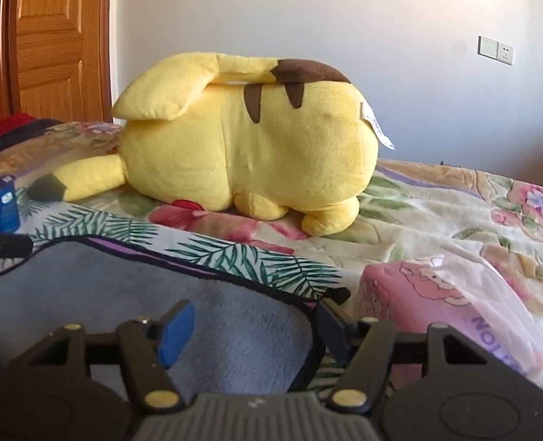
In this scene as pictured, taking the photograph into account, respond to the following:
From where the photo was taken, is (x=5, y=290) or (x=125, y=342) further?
(x=5, y=290)

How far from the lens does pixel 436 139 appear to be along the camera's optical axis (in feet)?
3.926

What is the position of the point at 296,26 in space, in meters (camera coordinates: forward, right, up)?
(1.168, 0.111, 0.817)

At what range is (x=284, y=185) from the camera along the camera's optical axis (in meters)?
0.389

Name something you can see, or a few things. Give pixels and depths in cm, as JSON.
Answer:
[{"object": "pink plastic pack", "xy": [450, 292], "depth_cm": 18.2}]

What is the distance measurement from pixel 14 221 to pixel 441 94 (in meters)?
1.396

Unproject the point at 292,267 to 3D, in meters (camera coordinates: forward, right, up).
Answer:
(0.299, 0.020, -0.044)

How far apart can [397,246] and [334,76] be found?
231 millimetres

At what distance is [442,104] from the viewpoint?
1.120 m

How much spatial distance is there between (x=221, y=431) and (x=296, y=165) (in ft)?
1.137

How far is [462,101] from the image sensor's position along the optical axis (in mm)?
1081

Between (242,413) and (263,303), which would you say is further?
(263,303)

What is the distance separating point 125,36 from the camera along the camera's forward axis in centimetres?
139.1

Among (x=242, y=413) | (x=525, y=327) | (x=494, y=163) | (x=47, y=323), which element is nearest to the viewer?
(x=242, y=413)

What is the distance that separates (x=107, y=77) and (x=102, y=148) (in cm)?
116.3

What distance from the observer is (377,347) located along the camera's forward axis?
7.6 centimetres

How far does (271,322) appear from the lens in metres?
0.221

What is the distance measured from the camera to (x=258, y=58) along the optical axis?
15.29 inches
